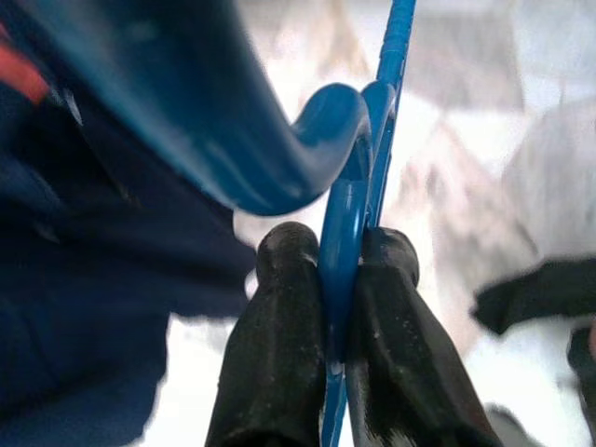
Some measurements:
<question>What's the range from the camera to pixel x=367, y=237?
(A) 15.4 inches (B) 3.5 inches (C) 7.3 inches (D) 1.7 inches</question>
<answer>(B) 3.5 inches</answer>
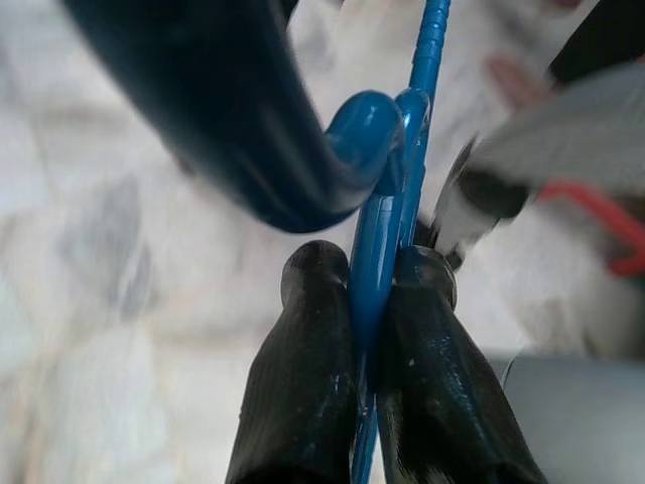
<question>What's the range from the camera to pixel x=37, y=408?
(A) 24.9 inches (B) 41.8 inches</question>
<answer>(A) 24.9 inches</answer>
